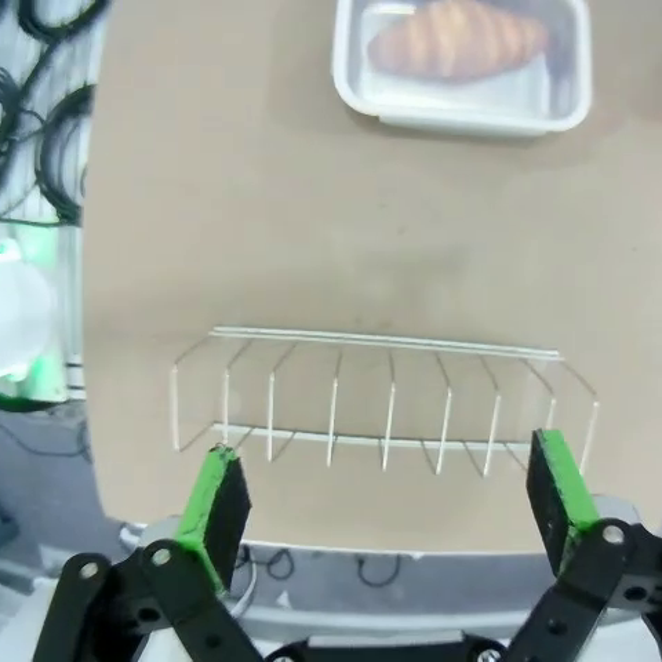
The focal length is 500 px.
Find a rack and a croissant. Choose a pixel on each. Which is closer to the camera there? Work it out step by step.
Rack: pixel (443, 399), depth: about 42.7 cm
Croissant: pixel (455, 40), depth: about 33.0 cm
Comparison: 33.0 < 42.7
Closer to the camera: croissant
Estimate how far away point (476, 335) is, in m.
0.419
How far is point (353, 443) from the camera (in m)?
0.429
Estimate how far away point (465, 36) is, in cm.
32.9
